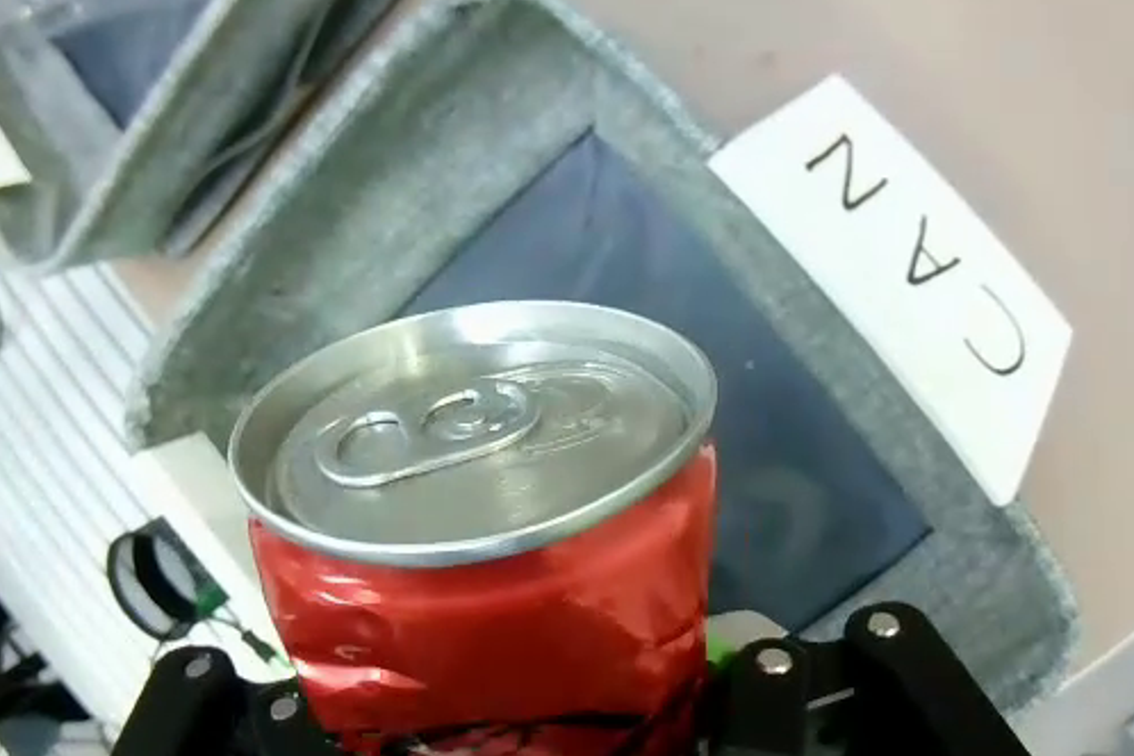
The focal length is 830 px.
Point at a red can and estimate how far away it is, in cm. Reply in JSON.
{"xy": [477, 483], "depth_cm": 10.8}
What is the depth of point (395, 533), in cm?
10.1
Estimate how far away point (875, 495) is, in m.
0.307
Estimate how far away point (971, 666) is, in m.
0.253
